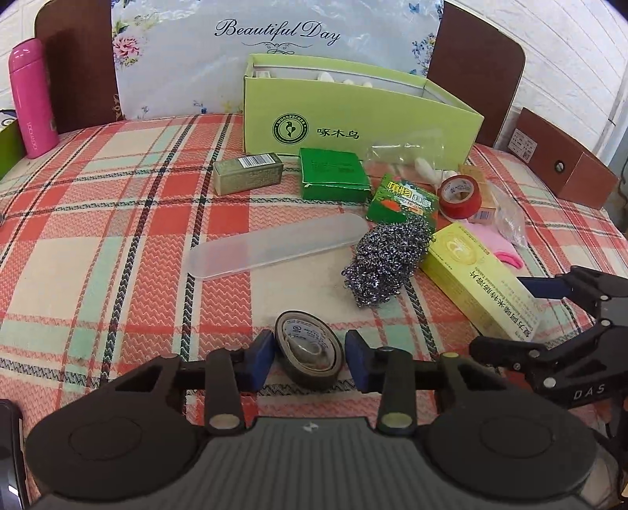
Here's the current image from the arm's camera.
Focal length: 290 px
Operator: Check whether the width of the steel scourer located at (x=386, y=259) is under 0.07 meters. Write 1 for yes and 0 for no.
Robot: 1
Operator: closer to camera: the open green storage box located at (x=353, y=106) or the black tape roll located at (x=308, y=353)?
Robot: black tape roll
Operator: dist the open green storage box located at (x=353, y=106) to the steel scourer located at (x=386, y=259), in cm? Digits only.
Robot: 17.4
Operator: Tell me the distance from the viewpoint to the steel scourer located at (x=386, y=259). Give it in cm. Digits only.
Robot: 17.7
